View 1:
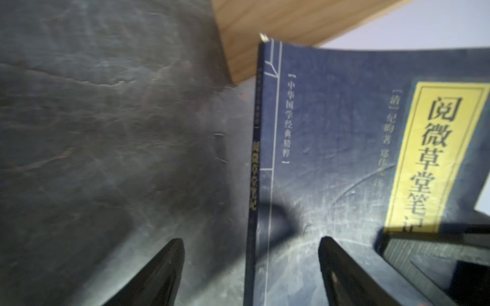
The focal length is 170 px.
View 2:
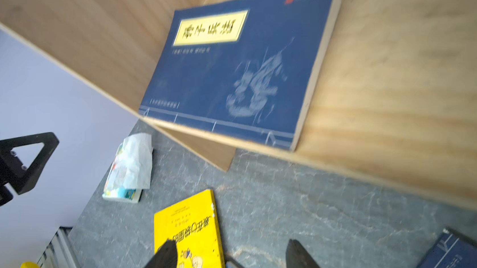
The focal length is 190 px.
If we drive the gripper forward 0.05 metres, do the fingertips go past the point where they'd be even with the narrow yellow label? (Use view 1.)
Yes.
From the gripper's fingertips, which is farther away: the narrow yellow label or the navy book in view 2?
The narrow yellow label.
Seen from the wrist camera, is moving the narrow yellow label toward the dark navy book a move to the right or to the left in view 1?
Left.
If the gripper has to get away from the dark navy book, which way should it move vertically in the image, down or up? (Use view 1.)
Down.
